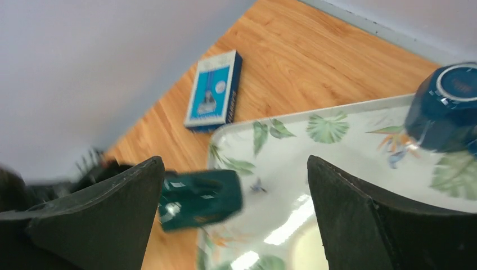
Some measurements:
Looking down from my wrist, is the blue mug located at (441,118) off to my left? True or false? False.
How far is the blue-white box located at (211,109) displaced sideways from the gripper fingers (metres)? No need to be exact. 0.05 metres left.
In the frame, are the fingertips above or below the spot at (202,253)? Above.
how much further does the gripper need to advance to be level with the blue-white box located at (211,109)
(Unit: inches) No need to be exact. Approx. 12 inches.
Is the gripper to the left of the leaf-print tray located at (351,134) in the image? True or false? True.
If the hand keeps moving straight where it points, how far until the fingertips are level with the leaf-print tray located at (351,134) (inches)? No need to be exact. Approx. 7 inches.
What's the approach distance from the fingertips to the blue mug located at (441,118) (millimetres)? Approx. 109 millimetres.
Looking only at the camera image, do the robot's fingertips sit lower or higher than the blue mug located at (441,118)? Lower.
